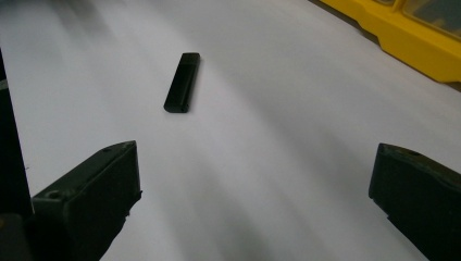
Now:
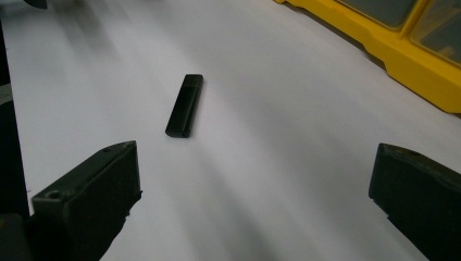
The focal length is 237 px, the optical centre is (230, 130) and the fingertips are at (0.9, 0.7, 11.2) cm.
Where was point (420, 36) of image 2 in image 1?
[412, 9]
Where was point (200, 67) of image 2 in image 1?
[196, 47]
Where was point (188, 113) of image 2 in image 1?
[186, 89]
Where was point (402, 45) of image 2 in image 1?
[395, 17]
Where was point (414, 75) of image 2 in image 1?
[408, 47]
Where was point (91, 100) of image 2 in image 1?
[89, 82]
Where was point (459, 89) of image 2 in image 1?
[451, 57]
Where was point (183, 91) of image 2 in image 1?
[181, 68]
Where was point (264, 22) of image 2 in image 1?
[259, 4]
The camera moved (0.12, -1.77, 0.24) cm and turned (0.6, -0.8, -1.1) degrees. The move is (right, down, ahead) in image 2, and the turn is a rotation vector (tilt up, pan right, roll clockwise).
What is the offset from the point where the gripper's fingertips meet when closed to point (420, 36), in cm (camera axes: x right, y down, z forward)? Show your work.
In image 1: (412, 9)
Lens distortion: small
Without the rotation = (412, 9) rotated by (-0.6, 0.8, 1.1) degrees = (419, 14)
Disparity in y = 14 - 36 = -22 px
Pixels from centre = 14 - 130 = -116 px
Depth = (focal length * move down - pixels from centre * move ahead) / disparity = (237 * (-1.77) - (-116) * 0.24) / (-22) = (-419.49 - (-27.84)) / (-22) = -391.65 / (-22) = 17.8 cm
Right of the camera = (x - centre x) * depth / focal length = (420 - 230) * 17.8 / 237 = 14.3 cm
Down from the camera = (y - centre y) * depth / focal length = (36 - 130) * 17.8 / 237 = -7.1 cm
From the fingertips = (right, down, depth) - fingertips = (14.3, -7.1, 17.8) - (0.9, 0.7, 11.2) = (13.4, -7.8, 6.6) cm
Between the fingers? no
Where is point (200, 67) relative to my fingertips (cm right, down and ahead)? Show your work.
In image 1: (196, 47)
Lens distortion: small
Without the rotation = (196, 47) rotated by (-0.6, 0.8, 1.1) degrees = (201, 49)
Disparity in y = 49 - 67 = -18 px
Pixels from centre = 49 - 130 = -81 px
Depth = (focal length * move down - pixels from centre * move ahead) / disparity = (237 * (-1.77) - (-81) * 0.24) / (-18) = (-419.49 - (-19.44)) / (-18) = -400.05 / (-18) = 22.2 cm
Right of the camera = (x - centre x) * depth / focal length = (200 - 230) * 22.2 / 237 = -2.8 cm
Down from the camera = (y - centre y) * depth / focal length = (67 - 130) * 22.2 / 237 = -5.9 cm
From the fingertips = (right, down, depth) - fingertips = (-2.8, -5.9, 22.2) - (0.9, 0.7, 11.2) = (-3.7, -6.6, 11.0) cm
Between the fingers? no
